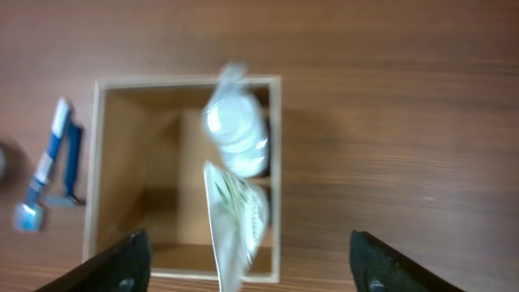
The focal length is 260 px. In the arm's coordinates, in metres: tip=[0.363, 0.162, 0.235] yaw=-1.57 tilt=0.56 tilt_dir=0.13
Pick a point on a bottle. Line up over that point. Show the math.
Bottle: at (233, 122)
Going straight down, the gripper lands at: (270, 203)
Offset right in the picture ≈ -0.025 m
Offset up in the picture ≈ 0.063 m
Picture right, in the arm's axes = (cos(yaw), sin(yaw)) = (cos(-1.57), sin(-1.57)) = (0.001, -1.000)
Picture up, in the arm's axes = (-sin(yaw), cos(yaw)) = (1.000, 0.001)
Move = offset right × picture right + offset up × picture up = -0.025 × (0.001, -1.000) + 0.063 × (1.000, 0.001) = (0.063, 0.025) m
Goal = tip + move = (0.363, 0.162) + (0.063, 0.025) = (0.426, 0.187) m
Length of the move = √(0.063² + 0.025²) = 0.068 m
Lined up to begin with (within 0.02 m)? 0.068 ≥ 0.02, so no
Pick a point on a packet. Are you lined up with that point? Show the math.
Packet: at (237, 198)
Going straight down, the gripper lands at: (270, 203)
Offset right in the picture ≈ -0.020 m
Offset up in the picture ≈ 0.010 m
Picture right, in the arm's axes = (cos(yaw), sin(yaw)) = (cos(-1.57), sin(-1.57)) = (0.001, -1.000)
Picture up, in the arm's axes = (-sin(yaw), cos(yaw)) = (1.000, 0.001)
Move = offset right × picture right + offset up × picture up = -0.020 × (0.001, -1.000) + 0.010 × (1.000, 0.001) = (0.010, 0.020) m
Goal = tip + move = (0.363, 0.162) + (0.010, 0.020) = (0.373, 0.182) m
Length of the move = √(0.010² + 0.020²) = 0.022 m
Lined up (within 0.02 m)? 0.022 ≥ 0.02, so no
